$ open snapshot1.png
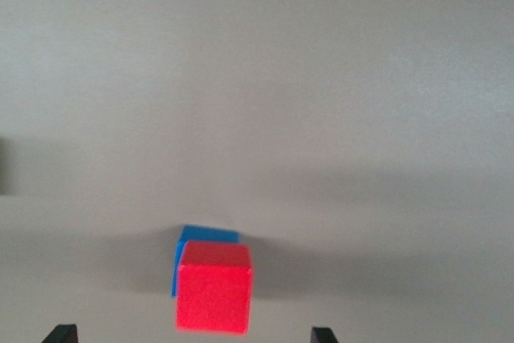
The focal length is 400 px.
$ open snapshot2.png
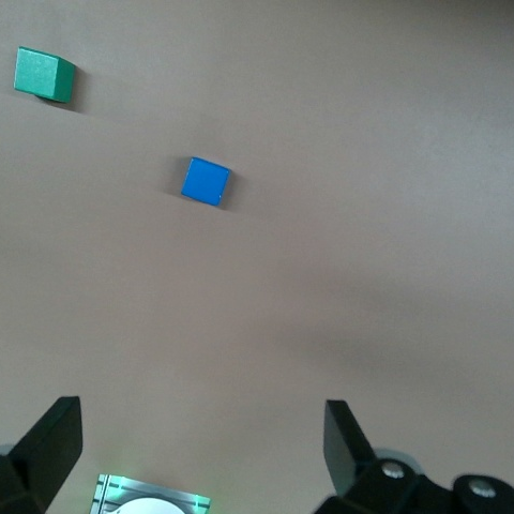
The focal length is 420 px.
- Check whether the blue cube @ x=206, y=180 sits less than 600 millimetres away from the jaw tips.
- yes
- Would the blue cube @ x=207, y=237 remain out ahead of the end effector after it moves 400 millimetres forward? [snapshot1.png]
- no
